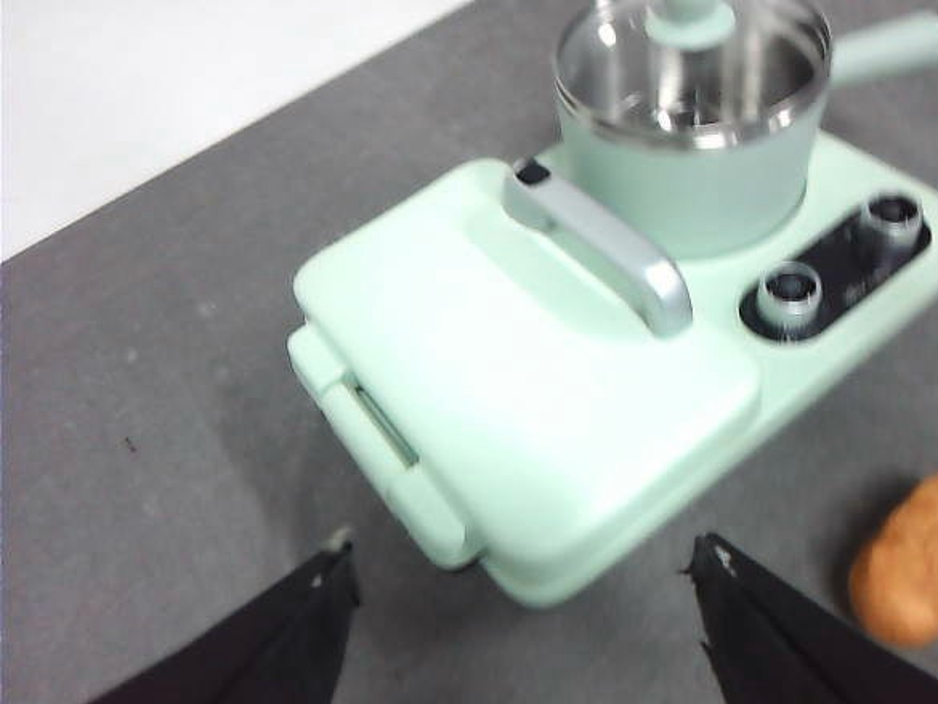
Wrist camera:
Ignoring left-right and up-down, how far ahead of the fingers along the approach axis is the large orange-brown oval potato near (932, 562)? 0.186 m
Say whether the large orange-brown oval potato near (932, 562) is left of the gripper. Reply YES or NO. NO
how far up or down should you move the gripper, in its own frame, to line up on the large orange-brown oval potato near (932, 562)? down: 0.125 m
